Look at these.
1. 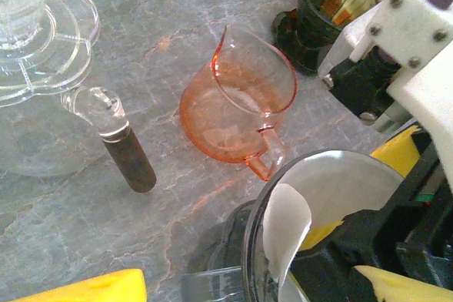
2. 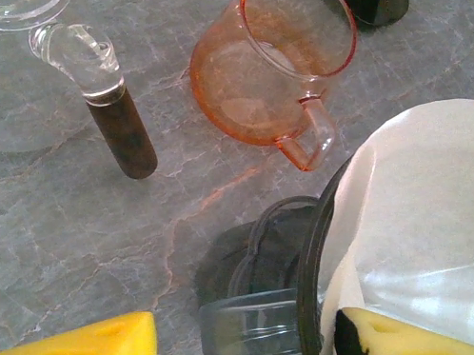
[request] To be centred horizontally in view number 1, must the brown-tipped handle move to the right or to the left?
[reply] right
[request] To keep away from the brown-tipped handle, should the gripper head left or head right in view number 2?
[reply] right
